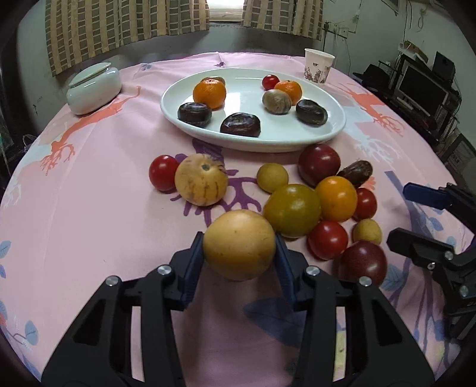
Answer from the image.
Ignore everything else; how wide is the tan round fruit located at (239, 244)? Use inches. About 1.7 in
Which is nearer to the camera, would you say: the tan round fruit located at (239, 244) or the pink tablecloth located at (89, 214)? The tan round fruit
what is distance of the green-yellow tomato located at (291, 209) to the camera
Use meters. About 0.115 m
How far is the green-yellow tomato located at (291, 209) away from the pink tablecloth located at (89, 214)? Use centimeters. About 17.7 cm
